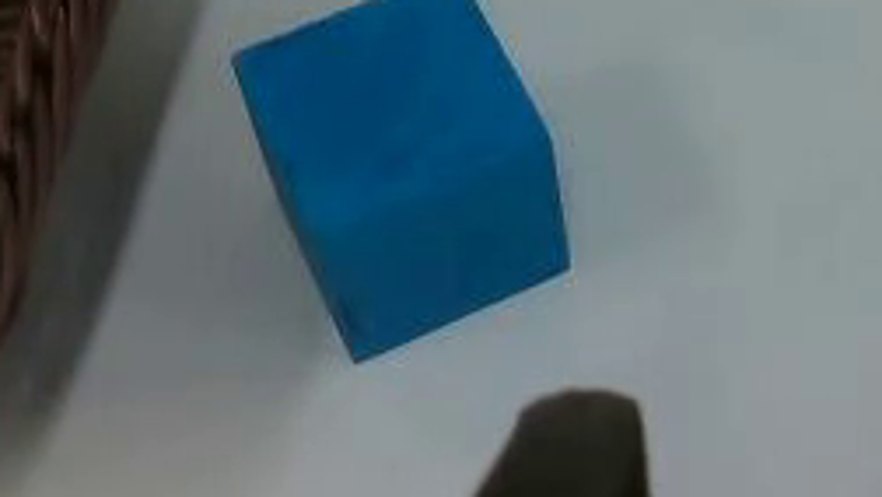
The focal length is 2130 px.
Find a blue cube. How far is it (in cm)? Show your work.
Position in the image: (404, 162)
Edge pixels: (349, 8), (475, 312)
Apparent span = √((475 - 349)² + (312 - 8)²) = 329 px
True span ≈ 6.8 cm
Depth = focal length × true span / apparent span = 2130 × 6.8 / 329 = 44.0 cm
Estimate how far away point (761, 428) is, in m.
0.42
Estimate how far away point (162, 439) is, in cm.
42.5
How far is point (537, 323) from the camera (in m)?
0.44
